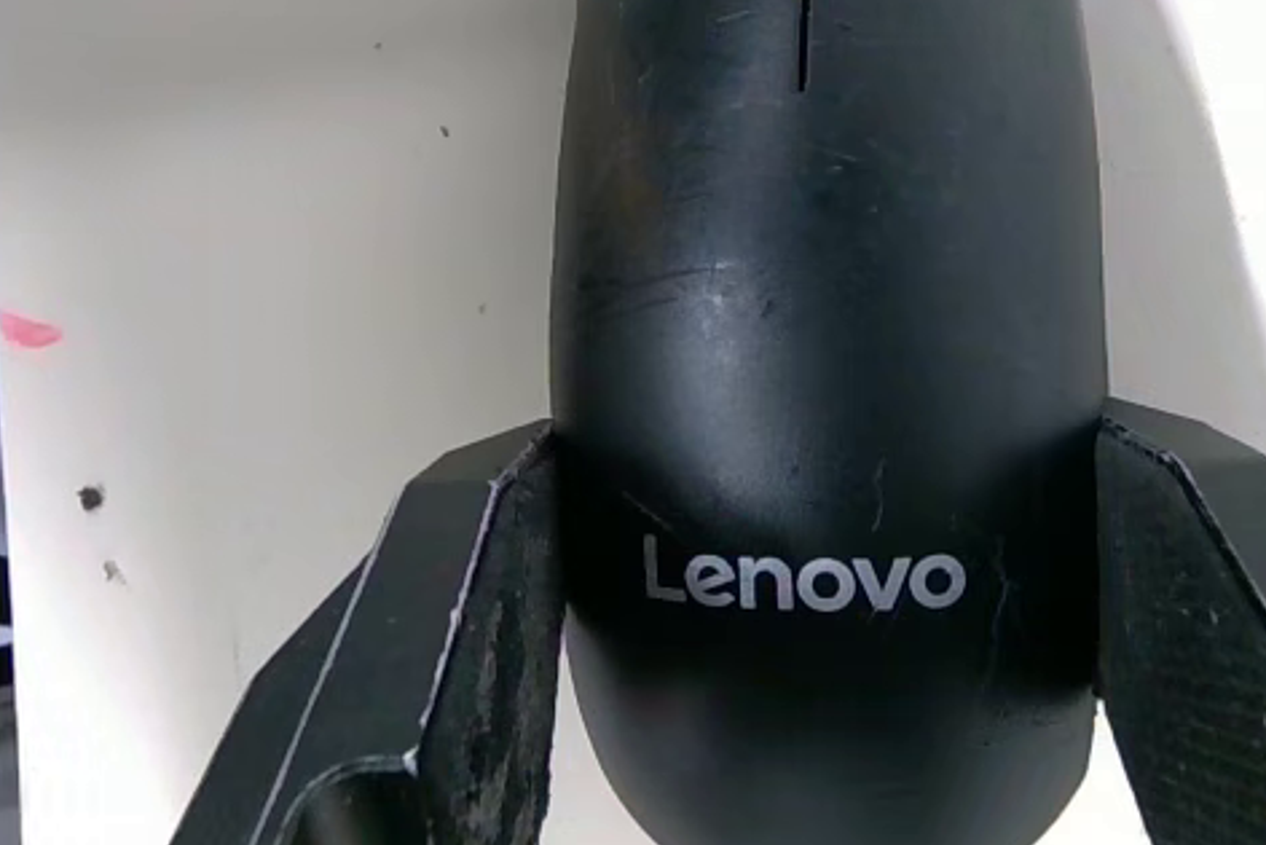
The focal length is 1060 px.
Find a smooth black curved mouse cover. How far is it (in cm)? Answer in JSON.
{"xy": [827, 301], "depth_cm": 8.5}
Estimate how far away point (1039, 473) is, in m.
0.09
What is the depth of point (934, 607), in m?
0.08
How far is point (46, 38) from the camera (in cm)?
15.0
